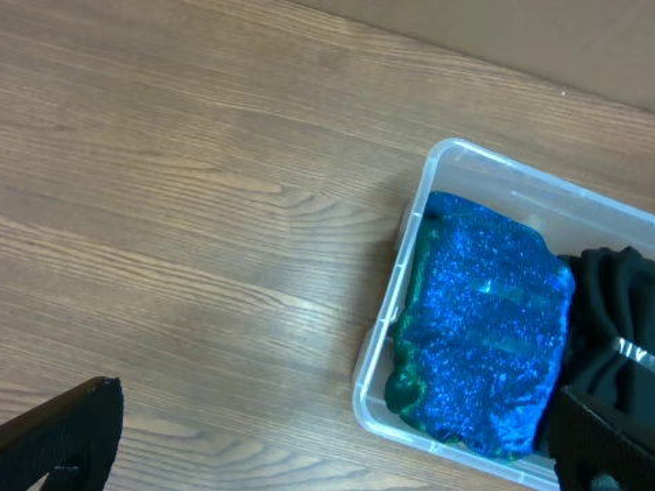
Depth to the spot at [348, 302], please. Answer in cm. 51.1
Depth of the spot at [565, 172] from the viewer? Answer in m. 0.580
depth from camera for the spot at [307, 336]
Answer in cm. 49.8
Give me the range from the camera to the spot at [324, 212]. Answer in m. 0.531
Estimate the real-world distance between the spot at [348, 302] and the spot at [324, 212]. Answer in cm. 11.1
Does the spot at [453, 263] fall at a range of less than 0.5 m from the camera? yes
